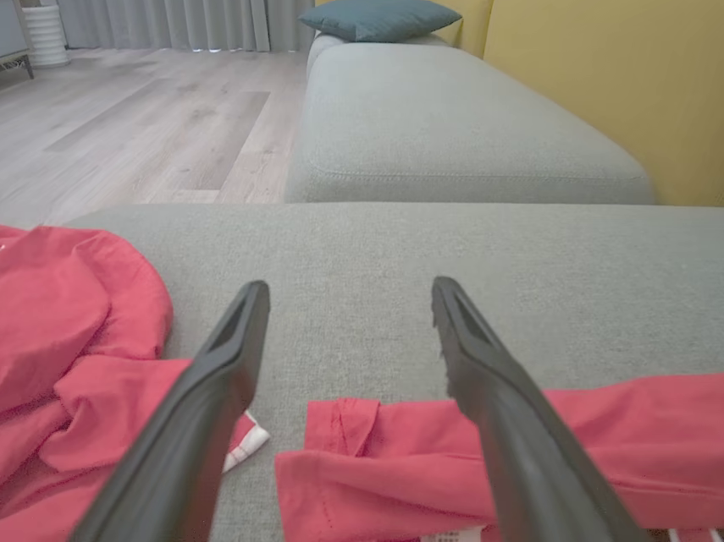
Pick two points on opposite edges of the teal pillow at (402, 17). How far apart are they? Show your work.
Actual size ≈ 65.4 cm
Endpoints: (299, 17), (460, 17)
Size in pixels = 460 - 299 = 161 px
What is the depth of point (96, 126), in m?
1.73
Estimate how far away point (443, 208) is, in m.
0.43
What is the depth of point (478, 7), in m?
1.50
